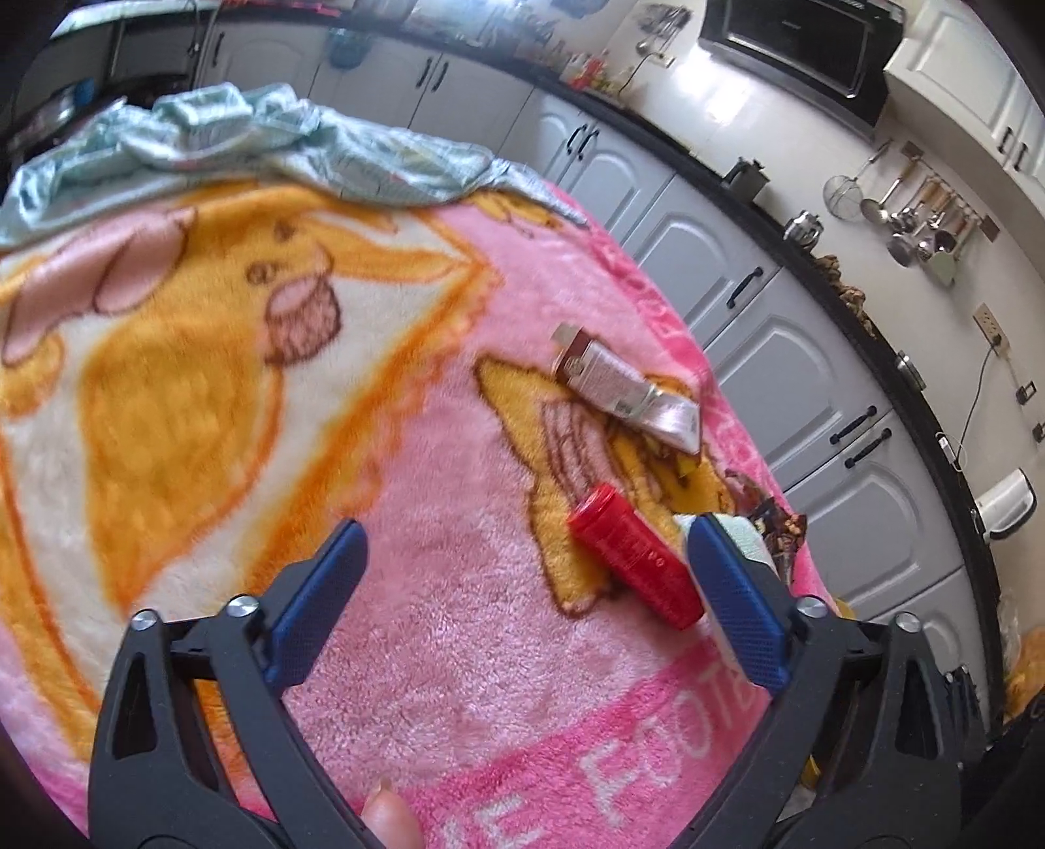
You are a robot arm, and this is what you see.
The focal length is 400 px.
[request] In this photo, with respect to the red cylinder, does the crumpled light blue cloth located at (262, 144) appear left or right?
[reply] left
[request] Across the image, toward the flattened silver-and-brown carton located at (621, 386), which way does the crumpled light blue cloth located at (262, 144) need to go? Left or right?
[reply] right
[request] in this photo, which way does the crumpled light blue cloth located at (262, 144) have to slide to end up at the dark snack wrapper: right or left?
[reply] right
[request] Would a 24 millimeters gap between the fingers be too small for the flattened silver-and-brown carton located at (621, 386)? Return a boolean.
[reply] true
